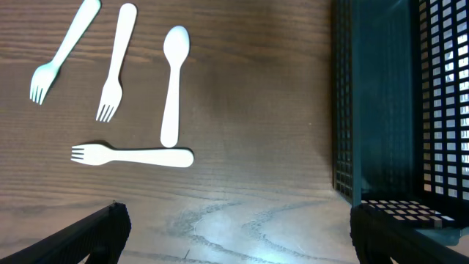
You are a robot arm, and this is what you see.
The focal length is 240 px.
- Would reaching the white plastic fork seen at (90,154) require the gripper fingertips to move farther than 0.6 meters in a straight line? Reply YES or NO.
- NO
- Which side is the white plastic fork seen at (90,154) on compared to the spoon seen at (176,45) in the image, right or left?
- Left
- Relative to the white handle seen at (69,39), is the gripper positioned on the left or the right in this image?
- Right
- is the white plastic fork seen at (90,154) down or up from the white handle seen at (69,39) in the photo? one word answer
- Down
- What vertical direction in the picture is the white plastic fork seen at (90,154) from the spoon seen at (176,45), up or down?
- Down
